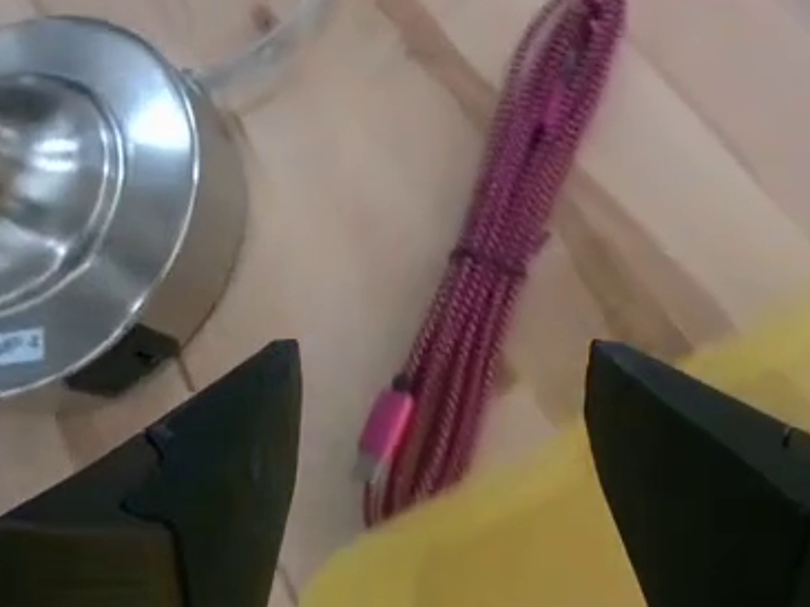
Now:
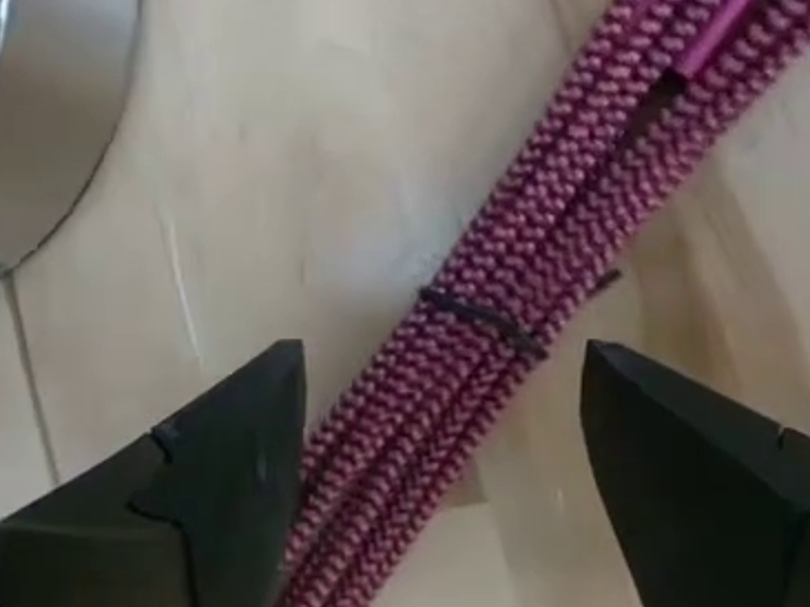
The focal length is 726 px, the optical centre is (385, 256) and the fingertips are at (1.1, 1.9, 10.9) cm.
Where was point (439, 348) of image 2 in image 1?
[469, 280]
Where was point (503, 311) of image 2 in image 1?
[495, 254]
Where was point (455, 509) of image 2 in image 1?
[501, 390]
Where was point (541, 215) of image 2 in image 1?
[499, 201]
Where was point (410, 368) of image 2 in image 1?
[457, 294]
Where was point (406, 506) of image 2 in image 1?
[471, 394]
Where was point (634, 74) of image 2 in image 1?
[521, 130]
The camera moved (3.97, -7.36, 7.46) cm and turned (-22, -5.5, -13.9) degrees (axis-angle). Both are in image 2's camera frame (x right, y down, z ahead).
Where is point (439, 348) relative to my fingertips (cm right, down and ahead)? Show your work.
Same point in image 1: (469, 280)
Lens distortion: small
With the camera's turn undone = (469, 280) rotated by (22, 5.5, 13.9) degrees = (575, 22)
Shift in y = 22 - 348 = -326 px
Pixels from centre = 22 - 256 = -234 px
Depth = (focal length * move down - pixels from centre * move ahead) / shift = (726 * (-7.36) - (-234) * 7.46) / (-326) = (-5343.36 - (-1745.64)) / (-326) = -3597.72 / (-326) = 11.0 cm
Right of the camera = (x - centre x) * depth / focal length = (439 - 385) * 11.0 / 726 = 0.8 cm
Down from the camera = (y - centre y) * depth / focal length = (348 - 256) * 11.0 / 726 = 1.4 cm
Offset = (right, down, depth) - fingertips = (0.8, 1.4, 11.0) - (1.1, 1.9, 10.9) = (-0.3, -0.5, 0.1) cm
Between the fingers? yes
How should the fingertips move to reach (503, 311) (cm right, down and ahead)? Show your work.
Same point in image 1: (495, 254)
Lens distortion: small
With the camera's turn undone = (495, 254) rotated by (22, 5.5, 13.9) degrees = (611, 0)
Shift in y = 0 - 311 = -311 px
Pixels from centre = 0 - 256 = -256 px
Depth = (focal length * move down - pixels from centre * move ahead) / shift = (726 * (-7.36) - (-256) * 7.46) / (-311) = (-5343.36 - (-1909.76)) / (-311) = -3433.6 / (-311) = 11.0 cm
Right of the camera = (x - centre x) * depth / focal length = (503 - 385) * 11.0 / 726 = 1.8 cm
Down from the camera = (y - centre y) * depth / focal length = (311 - 256) * 11.0 / 726 = 0.8 cm
Offset = (right, down, depth) - fingertips = (1.8, 0.8, 11.0) - (1.1, 1.9, 10.9) = (0.7, -1.1, 0.1) cm
Between the fingers? yes
